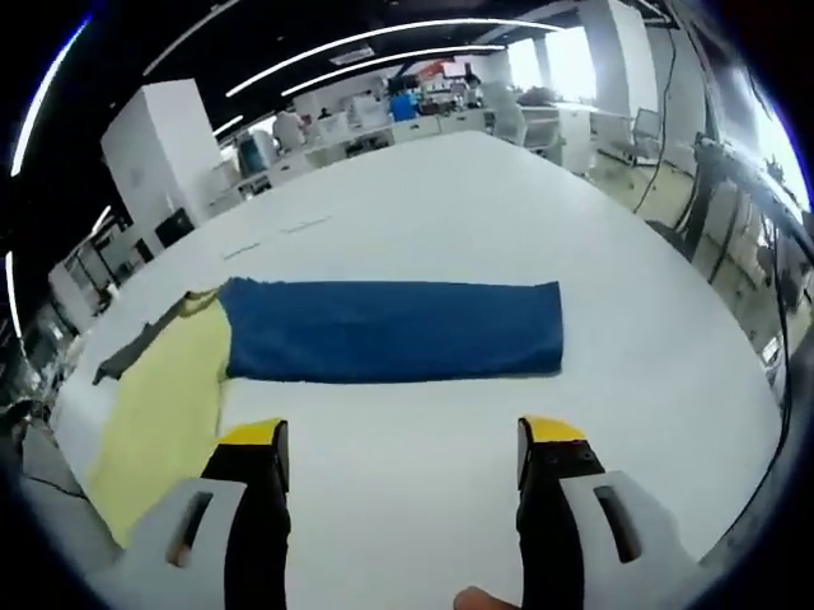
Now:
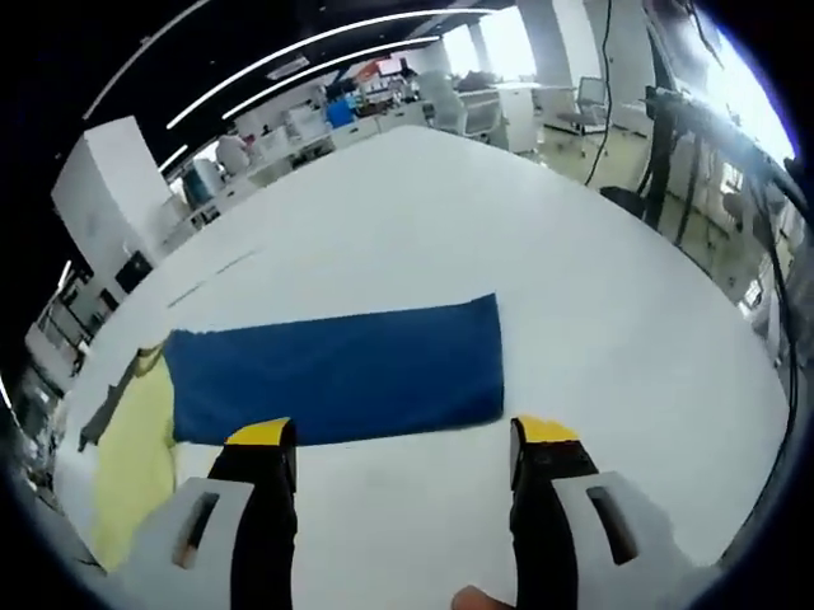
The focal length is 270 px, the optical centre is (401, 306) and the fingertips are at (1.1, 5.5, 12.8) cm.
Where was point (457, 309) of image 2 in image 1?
[522, 289]
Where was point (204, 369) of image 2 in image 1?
[269, 313]
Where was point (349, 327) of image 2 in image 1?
[418, 291]
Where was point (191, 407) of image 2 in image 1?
[251, 345]
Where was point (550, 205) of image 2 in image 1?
[603, 225]
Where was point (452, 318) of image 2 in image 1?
[516, 296]
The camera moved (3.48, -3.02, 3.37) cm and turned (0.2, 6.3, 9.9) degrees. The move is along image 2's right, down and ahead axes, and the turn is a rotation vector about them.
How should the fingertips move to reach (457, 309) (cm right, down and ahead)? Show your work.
In image 1: (522, 289)
Lens distortion: too large to triangulate
Estimated depth ≈ 18.6 cm
Right of the camera = (x - centre x) × depth / focal length = (457 - 401) × 18.6 / 270 = 3.9 cm
Down from the camera = (y - centre y) × depth / focal length = (309 - 306) × 18.6 / 270 = 0.2 cm
Offset = (right, down, depth) - fingertips = (3.9, 0.2, 18.6) - (1.1, 5.5, 12.8) = (2.8, -5.3, 5.8) cm
If I closed now, would that point be between the fingertips? no
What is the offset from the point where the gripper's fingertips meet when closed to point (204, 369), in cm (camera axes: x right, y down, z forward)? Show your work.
In image 1: (269, 313)
Lens distortion: too large to triangulate
Estimated depth ≈ 22.9 cm
Right of the camera ≈ -21.3 cm
Down from the camera ≈ 6.8 cm
Offset = (right, down, depth) - fingertips = (-21.3, 6.8, 22.9) - (1.1, 5.5, 12.8) = (-22.4, 1.3, 10.1) cm
If I closed now, would that point be between the fingertips? no
